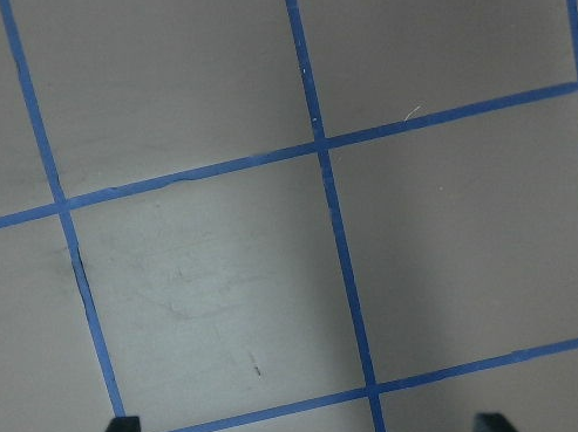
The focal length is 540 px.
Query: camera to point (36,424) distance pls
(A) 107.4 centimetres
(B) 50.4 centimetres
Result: (B)
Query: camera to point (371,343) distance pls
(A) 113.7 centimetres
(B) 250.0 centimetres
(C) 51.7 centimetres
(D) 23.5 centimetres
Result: (C)
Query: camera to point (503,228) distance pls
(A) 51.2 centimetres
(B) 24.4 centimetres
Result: (A)
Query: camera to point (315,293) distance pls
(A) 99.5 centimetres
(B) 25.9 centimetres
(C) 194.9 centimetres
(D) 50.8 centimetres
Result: (D)
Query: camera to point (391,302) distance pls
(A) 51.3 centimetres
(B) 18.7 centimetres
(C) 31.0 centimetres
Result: (A)
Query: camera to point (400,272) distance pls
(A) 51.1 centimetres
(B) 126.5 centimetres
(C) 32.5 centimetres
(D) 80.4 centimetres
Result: (A)
